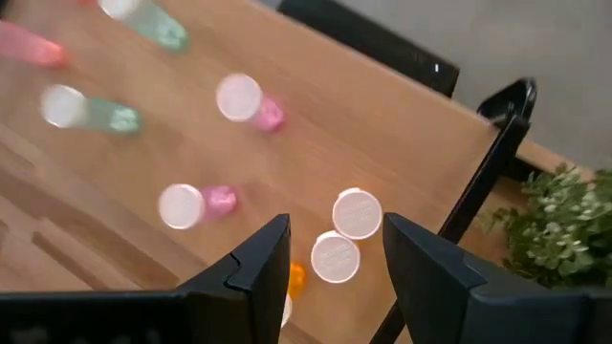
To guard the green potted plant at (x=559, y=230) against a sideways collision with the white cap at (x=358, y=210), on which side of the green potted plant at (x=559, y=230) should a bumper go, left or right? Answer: Left
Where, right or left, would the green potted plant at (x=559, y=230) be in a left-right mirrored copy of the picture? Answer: Left
